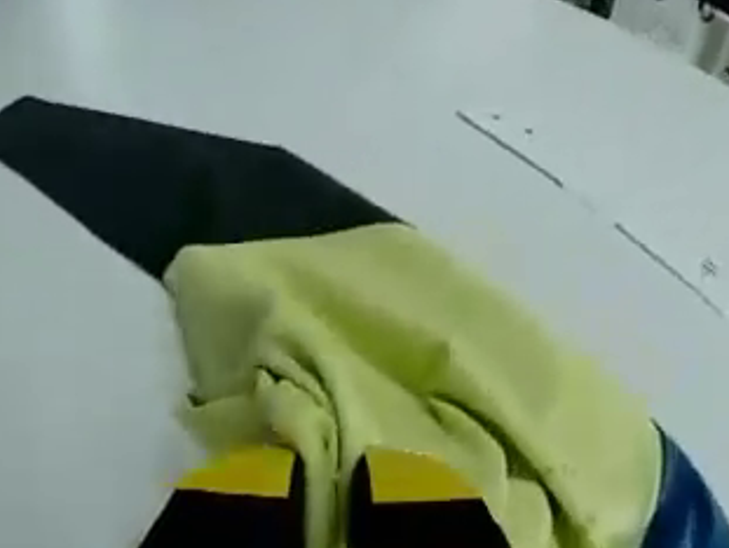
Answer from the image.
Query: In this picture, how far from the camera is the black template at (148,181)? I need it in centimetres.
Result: 31.7 cm
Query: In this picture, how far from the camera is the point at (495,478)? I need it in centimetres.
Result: 18.3 cm
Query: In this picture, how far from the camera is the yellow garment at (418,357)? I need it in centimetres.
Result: 21.8 cm
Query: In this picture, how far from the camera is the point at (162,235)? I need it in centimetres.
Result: 28.3 cm
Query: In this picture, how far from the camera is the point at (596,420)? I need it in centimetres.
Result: 20.0 cm
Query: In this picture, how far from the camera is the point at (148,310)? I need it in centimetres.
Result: 23.9 cm
